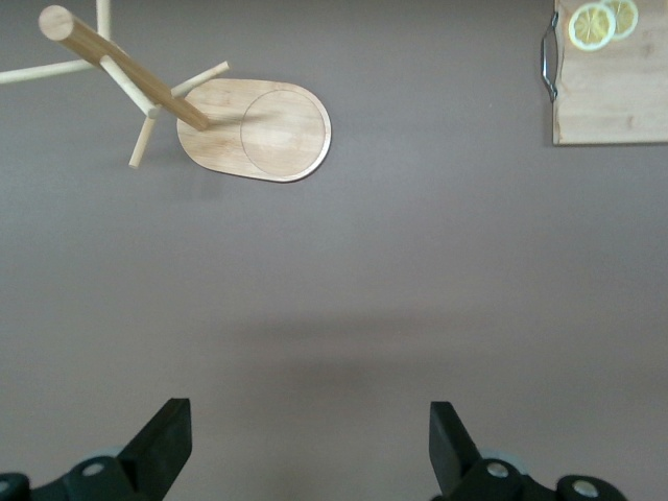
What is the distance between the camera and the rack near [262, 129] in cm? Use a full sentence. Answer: The depth at the rack near [262, 129] is 57.4 cm.
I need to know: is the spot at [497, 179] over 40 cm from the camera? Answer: yes
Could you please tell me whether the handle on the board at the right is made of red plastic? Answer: No, it's dark metal.
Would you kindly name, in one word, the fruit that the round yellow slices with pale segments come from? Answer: Lemon
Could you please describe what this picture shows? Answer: A grey surface holds a wooden stand with several pegs on an oval base and a wooden board with citrus slices, while two black gripper fingers reach in from the bottom edge.
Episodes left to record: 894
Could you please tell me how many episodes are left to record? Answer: 894 episodes
